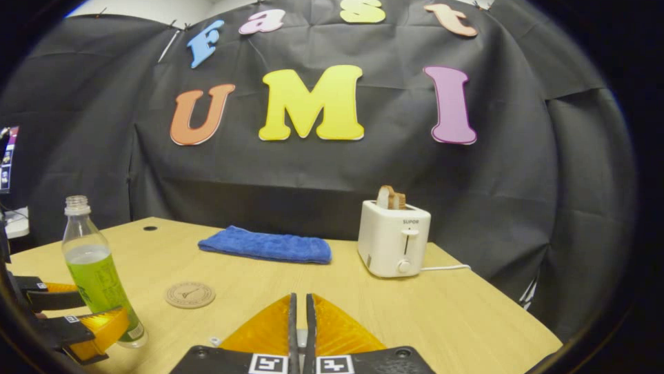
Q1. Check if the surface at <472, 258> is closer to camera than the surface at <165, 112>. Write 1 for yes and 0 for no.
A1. 1

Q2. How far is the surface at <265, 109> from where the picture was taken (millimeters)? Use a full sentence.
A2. The estimated depth of the surface at <265, 109> from the camera is 708 mm.

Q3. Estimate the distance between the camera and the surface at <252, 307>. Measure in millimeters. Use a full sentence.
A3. Along the camera's viewing axis, the surface at <252, 307> is 282 mm out.

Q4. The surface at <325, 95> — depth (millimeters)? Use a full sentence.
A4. Looking through the camera, the surface at <325, 95> is about 679 mm away.

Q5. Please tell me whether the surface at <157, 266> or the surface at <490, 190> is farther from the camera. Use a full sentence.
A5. Of the surface at <157, 266> and the surface at <490, 190>, the one with the larger depth is the surface at <490, 190>.

